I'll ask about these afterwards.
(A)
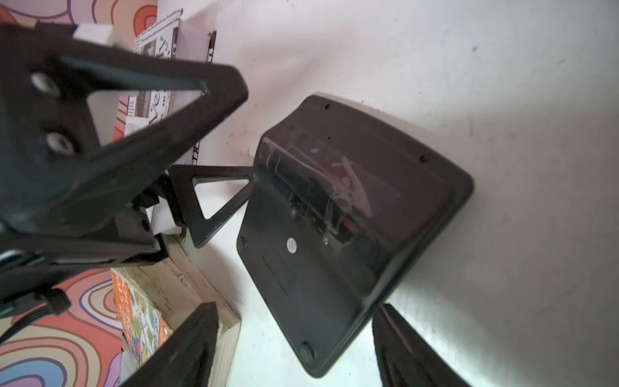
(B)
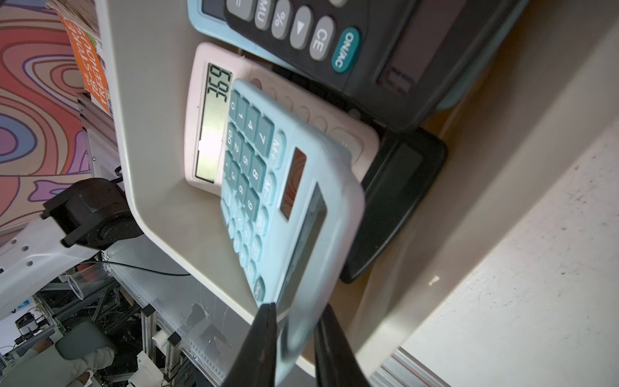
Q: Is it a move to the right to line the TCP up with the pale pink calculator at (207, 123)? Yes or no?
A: no
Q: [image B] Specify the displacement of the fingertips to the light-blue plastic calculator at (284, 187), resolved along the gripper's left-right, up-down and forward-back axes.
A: Go 0.3in to the left, 1.6in up and 1.4in forward.
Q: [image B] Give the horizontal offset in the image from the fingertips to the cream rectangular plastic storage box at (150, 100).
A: Around 4.4in to the left.
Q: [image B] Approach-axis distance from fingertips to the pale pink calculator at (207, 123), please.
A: 4.7in or so.
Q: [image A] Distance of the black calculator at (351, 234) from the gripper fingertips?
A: About 1.7in straight-line.
